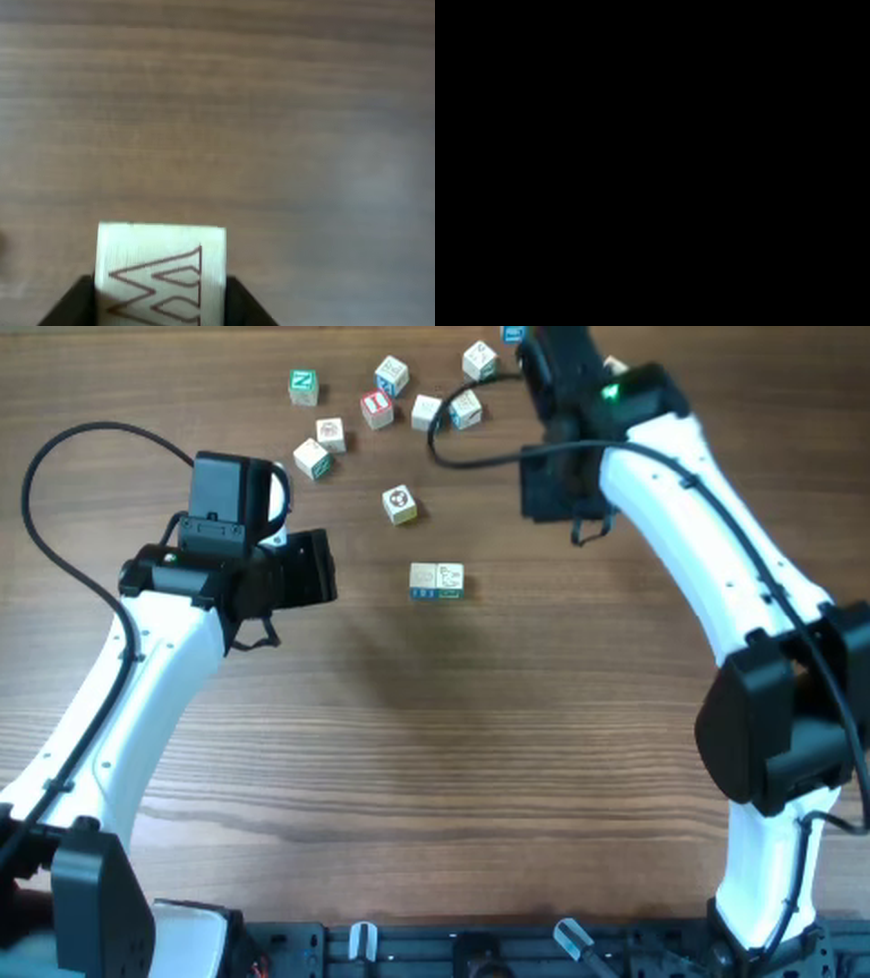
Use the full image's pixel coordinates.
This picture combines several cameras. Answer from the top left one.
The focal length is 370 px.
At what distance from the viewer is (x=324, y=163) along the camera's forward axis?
0.23 metres

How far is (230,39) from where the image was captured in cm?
20.7

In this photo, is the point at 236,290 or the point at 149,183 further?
the point at 149,183

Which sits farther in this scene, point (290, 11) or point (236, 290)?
point (290, 11)

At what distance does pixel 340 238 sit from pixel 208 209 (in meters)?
0.08

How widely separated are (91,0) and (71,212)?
0.393ft

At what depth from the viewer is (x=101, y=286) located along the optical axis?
0.263 feet

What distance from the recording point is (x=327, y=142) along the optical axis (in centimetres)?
22.8

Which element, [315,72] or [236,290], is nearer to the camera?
[236,290]

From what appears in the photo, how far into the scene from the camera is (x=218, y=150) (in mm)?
216

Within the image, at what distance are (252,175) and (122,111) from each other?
0.08 metres

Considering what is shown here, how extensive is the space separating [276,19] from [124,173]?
122 mm

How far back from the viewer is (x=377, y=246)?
246 mm

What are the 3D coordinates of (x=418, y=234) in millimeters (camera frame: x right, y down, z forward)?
(123, 45, 249)

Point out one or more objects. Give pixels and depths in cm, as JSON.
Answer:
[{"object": "W-marked cube", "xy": [161, 273], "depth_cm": 8.2}]

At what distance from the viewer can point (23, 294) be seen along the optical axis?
0.21 m

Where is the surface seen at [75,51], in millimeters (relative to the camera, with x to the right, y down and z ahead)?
(-78, -62, 192)

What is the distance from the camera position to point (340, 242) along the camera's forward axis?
24.1 cm
